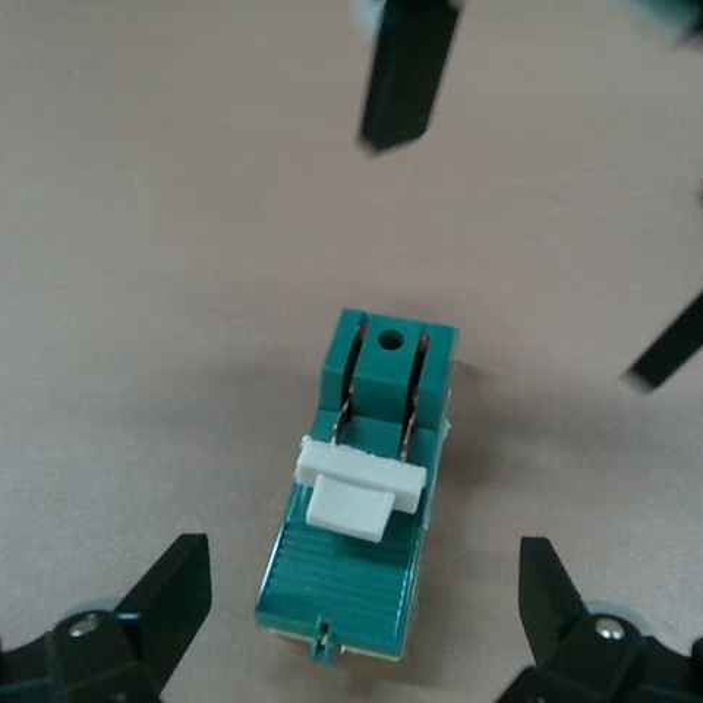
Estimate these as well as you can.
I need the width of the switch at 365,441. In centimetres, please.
Roughly 4.3cm.
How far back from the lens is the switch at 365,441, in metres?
Looks like 0.184m.
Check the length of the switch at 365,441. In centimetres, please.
Roughly 10.7cm at its longest.
